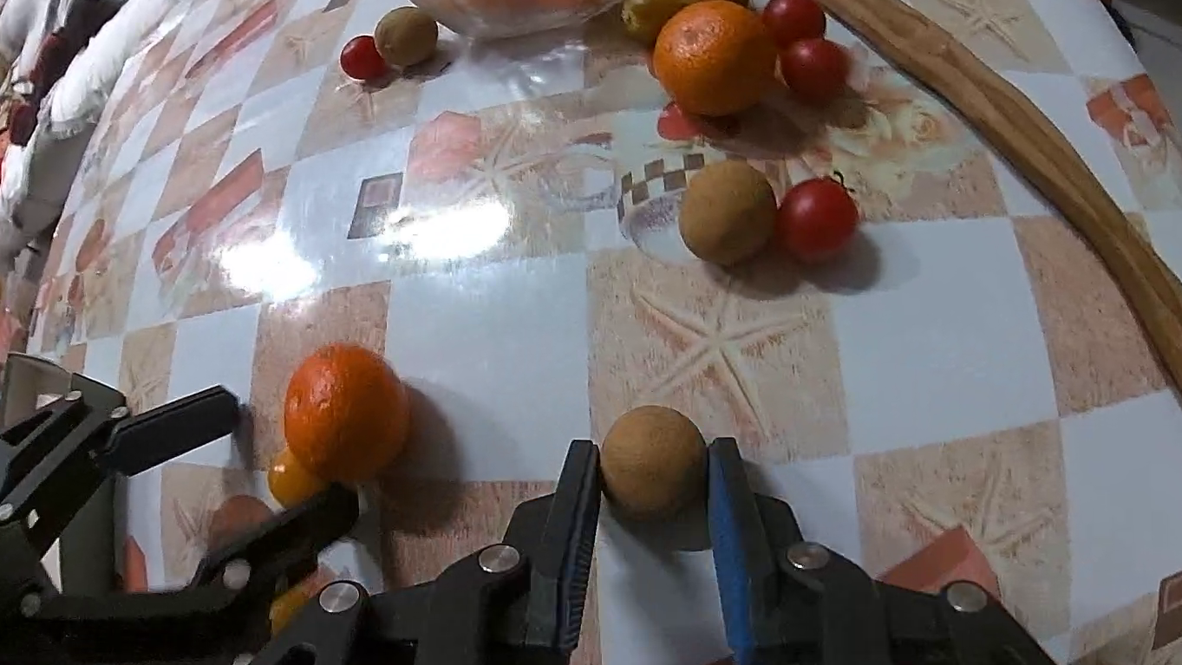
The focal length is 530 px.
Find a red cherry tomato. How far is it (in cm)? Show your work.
Position in the image: (819, 218)
Edges: (792, 188), (839, 251)
Apparent size = sqrt((839 - 792)^2 + (251 - 188)^2) = 79 px
True size ≈ 2.0 cm
Depth = focal length * true size / apparent size = 530 * 2.0 / 79 = 13.4 cm
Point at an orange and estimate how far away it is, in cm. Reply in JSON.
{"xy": [717, 54], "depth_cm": 13.4}
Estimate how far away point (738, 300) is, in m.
0.14
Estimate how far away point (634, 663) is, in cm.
11.4
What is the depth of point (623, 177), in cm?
15.7
